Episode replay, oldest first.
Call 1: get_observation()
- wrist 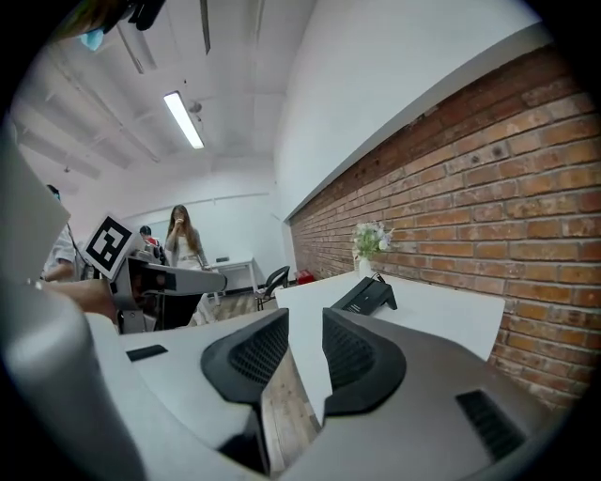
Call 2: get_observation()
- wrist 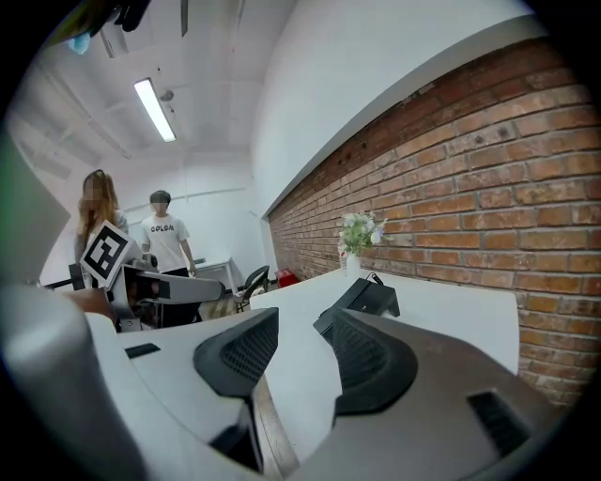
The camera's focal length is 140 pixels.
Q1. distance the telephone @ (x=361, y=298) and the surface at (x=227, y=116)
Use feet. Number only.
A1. 10.1

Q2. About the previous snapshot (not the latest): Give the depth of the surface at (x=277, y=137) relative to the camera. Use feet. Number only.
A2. 7.8

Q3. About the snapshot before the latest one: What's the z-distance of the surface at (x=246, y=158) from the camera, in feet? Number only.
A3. 9.9

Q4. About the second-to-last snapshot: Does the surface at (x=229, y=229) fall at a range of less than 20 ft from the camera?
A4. yep

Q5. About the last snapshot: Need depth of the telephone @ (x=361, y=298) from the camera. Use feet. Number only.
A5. 1.1

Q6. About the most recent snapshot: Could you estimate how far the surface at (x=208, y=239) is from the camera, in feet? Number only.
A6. 8.5

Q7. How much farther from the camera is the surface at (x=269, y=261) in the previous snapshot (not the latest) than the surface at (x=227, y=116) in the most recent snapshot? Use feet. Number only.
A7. 4.1

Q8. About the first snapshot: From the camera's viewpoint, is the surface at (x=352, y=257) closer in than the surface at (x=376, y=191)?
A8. nope

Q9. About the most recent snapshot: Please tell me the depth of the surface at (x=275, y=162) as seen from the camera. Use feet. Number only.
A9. 4.5

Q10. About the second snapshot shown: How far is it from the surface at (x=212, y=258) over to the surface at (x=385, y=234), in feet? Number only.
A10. 9.9

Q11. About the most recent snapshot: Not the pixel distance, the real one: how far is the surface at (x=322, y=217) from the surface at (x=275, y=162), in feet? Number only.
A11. 2.7

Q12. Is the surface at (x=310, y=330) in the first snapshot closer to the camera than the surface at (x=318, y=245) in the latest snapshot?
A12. yep

